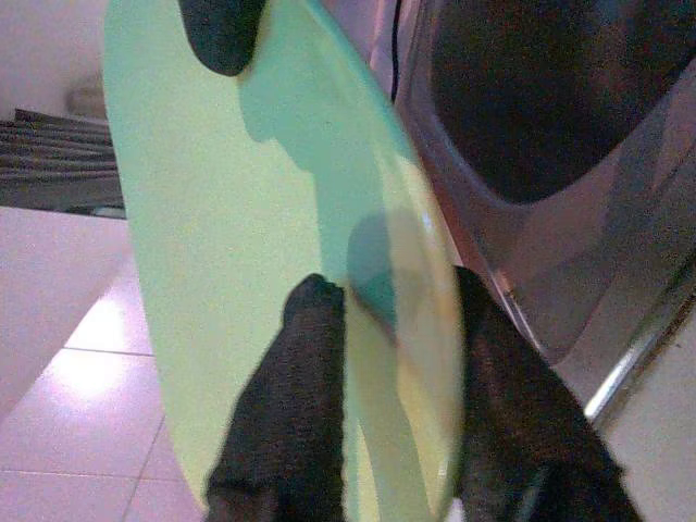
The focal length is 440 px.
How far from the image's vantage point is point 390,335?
90 mm

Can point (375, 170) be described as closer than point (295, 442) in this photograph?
No

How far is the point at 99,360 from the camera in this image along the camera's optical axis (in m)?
0.976

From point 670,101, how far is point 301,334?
0.378ft

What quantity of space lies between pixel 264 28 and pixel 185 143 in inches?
2.89

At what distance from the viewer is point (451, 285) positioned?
0.074 m

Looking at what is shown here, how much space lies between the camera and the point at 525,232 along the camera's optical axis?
0.191m

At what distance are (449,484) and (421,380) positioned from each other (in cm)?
1.7

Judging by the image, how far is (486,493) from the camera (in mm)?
64

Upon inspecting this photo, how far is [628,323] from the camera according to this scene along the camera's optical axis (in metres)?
0.122

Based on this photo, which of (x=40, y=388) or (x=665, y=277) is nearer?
(x=665, y=277)

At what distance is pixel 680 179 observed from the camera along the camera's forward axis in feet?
0.360

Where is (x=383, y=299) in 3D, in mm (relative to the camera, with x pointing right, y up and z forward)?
(7, -8, 92)

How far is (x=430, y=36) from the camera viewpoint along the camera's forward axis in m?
0.413

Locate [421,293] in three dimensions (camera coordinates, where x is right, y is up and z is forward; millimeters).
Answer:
(12, -5, 78)

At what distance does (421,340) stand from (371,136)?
0.040 meters

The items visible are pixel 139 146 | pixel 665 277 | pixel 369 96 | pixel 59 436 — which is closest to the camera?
pixel 369 96

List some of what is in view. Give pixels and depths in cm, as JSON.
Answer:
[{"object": "plate", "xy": [249, 250], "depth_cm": 14.9}]
